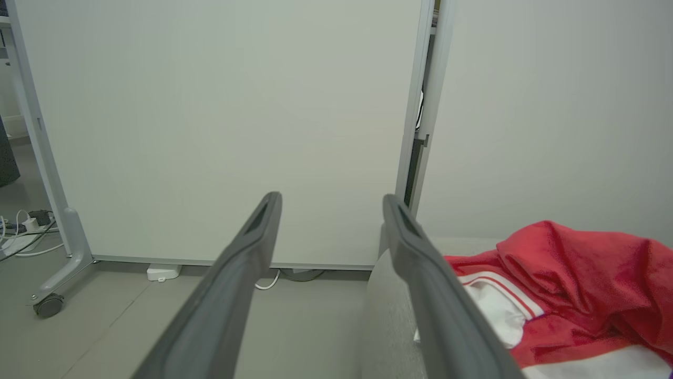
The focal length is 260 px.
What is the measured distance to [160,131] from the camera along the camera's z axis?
25.90 inches

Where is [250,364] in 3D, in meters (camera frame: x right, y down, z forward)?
(-0.193, 0.408, 0.590)

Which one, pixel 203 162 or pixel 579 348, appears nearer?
pixel 579 348

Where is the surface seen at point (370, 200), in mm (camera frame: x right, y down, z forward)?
(105, 35, 736)

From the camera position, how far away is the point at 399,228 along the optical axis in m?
0.09

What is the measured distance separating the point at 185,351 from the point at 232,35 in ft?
2.24

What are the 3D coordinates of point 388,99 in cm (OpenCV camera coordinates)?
(13.5, -22.0, 63.4)

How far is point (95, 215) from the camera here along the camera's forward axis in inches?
29.35

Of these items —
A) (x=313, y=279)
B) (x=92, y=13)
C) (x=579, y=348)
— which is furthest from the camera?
(x=313, y=279)

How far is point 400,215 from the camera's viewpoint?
95 millimetres

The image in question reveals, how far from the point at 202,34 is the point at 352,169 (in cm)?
47.8

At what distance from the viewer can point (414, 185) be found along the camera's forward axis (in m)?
0.72

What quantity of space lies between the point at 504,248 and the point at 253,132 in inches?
23.19

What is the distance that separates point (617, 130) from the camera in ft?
2.13

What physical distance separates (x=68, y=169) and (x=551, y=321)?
106.4 centimetres

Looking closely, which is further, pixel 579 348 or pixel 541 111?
pixel 541 111

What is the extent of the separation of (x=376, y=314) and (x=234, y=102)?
56.5 centimetres

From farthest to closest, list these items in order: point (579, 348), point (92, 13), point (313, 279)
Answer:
point (313, 279), point (92, 13), point (579, 348)

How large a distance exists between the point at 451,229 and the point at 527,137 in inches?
12.55

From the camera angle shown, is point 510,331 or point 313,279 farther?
point 313,279

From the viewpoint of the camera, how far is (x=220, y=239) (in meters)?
0.78

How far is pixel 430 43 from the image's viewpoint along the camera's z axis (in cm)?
59.8

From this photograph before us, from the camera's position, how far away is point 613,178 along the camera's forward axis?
0.70 metres
